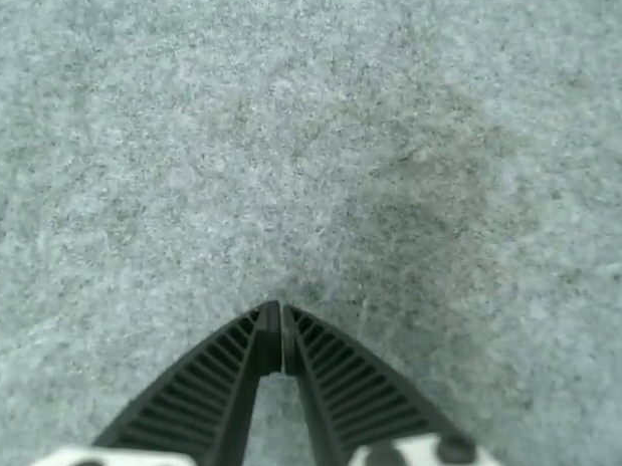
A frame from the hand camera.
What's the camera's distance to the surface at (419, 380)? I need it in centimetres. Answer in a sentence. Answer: The surface at (419, 380) lies at roughly 15.1 centimetres from the camera.
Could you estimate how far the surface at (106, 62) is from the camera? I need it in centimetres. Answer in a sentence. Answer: The distance between the lens and the surface at (106, 62) is 17.4 centimetres.
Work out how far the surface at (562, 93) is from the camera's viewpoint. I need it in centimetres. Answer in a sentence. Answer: The camera sees the surface at (562, 93) at a depth of 18.9 centimetres.
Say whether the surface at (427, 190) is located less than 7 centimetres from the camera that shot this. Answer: No.
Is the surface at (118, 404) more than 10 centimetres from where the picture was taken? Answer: Yes.
